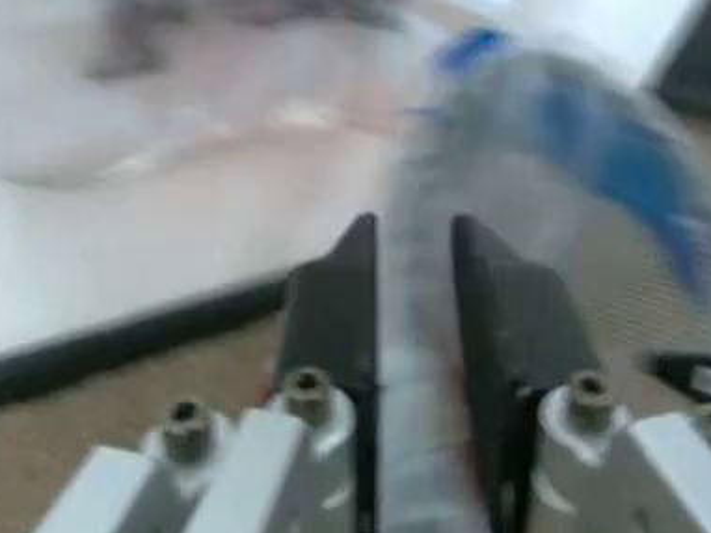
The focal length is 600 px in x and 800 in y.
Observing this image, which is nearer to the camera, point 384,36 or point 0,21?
point 0,21

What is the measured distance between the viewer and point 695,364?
1.014ft

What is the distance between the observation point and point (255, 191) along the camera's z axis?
490mm

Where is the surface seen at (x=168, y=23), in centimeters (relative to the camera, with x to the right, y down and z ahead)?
(-9.9, -9.7, 32.1)

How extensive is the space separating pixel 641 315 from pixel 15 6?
0.329 metres

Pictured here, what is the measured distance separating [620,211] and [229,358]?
15.29 inches

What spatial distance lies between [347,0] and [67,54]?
0.164 m

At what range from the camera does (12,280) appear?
43.1 cm

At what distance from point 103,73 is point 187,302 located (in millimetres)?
252

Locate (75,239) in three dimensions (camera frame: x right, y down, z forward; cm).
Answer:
(-20.0, -1.4, 43.4)

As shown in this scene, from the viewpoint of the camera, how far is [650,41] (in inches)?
24.78

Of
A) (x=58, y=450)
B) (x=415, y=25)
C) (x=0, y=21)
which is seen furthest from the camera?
(x=58, y=450)

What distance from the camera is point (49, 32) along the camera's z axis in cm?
28.9

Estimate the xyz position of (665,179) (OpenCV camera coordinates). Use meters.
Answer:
(0.155, -0.032, 0.297)

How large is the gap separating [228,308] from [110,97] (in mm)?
268

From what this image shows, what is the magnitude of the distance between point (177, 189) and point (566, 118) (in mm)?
285

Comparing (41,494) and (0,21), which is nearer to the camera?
(0,21)

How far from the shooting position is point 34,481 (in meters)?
0.489

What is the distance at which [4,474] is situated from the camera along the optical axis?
0.485 metres

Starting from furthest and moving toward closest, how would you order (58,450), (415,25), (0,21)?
(58,450) > (415,25) > (0,21)

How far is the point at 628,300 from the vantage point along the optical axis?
12.60 inches

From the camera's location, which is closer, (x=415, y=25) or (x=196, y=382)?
(x=415, y=25)

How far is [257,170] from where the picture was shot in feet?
1.557
